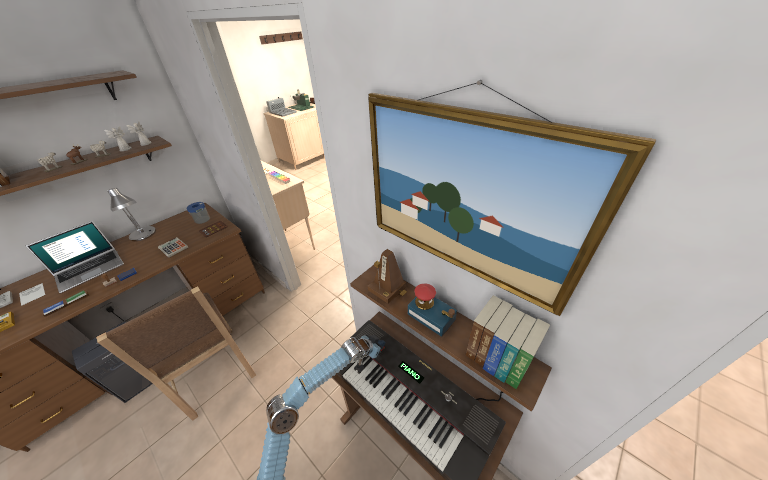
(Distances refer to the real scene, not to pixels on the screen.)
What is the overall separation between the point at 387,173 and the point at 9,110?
2.170 metres

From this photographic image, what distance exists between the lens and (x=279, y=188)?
8.339 feet

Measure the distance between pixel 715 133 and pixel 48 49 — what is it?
2763 mm

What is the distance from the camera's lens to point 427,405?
115.8 centimetres

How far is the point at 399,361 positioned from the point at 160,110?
7.613ft

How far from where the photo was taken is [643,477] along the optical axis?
1.541 m

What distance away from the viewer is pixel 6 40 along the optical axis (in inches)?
58.39

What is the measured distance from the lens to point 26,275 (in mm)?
1870

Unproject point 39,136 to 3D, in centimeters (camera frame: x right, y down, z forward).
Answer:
(-199.8, -60.0, 168.6)

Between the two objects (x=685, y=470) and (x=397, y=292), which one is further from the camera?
(x=685, y=470)

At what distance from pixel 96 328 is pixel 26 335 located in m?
0.874

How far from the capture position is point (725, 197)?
498 millimetres

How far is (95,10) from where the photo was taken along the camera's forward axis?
1.659 m

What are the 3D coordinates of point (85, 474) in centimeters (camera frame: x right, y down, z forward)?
(-170.5, 133.9, 166.0)

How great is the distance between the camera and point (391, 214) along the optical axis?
109.6 cm

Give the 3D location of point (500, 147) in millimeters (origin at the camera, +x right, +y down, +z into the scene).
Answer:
(278, -221, 694)

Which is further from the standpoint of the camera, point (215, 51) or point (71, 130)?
point (71, 130)

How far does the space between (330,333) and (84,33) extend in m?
2.402

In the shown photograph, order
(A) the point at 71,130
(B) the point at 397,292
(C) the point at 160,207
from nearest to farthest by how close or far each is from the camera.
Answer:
(B) the point at 397,292, (A) the point at 71,130, (C) the point at 160,207

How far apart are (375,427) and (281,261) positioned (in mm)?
1420

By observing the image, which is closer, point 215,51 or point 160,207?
point 215,51

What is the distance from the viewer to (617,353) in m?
0.781

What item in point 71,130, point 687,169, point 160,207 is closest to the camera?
point 687,169
